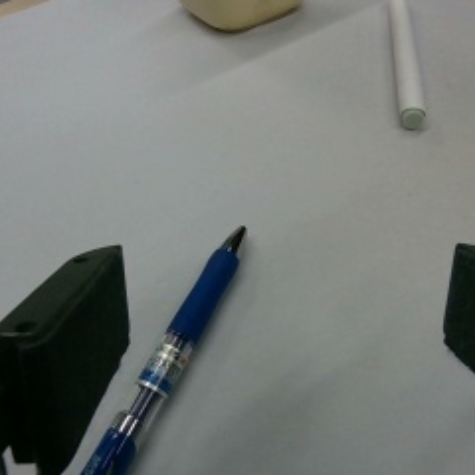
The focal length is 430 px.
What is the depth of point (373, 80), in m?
0.255
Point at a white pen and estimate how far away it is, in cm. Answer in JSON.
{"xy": [406, 68], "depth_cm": 24.6}
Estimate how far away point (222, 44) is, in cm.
29.7
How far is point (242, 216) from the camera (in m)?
0.195
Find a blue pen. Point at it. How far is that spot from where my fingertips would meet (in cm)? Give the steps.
Where the fingertips would meet: pixel (287, 266), depth ≈ 11.4 cm
Blue pen: pixel (169, 371), depth ≈ 14.5 cm
Forward = object depth − fingertip depth = 14.5 − 11.4 = 3.1 cm
Right of the fingertips ≈ -3.7 cm
Down from the fingertips ≈ 3.8 cm
Straight-line distance = √(forward² + right² + down²) = √(3.1² + (-3.7)² + 3.8²) = 6.1 cm
